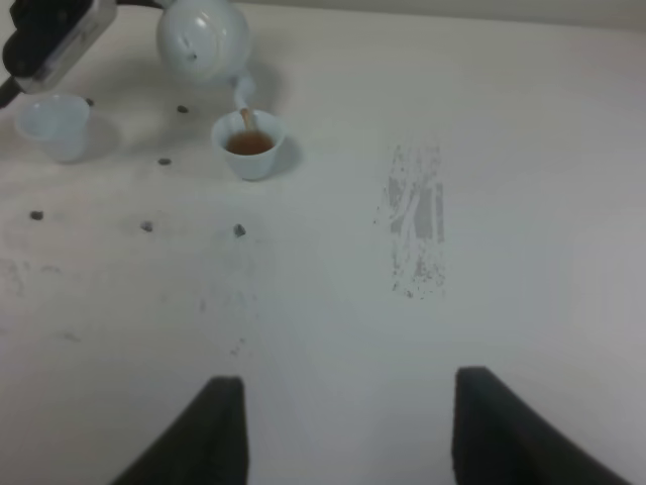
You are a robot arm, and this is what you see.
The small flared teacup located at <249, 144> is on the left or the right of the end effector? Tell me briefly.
Easy: left.
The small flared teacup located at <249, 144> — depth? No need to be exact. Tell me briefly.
Around 51 cm.
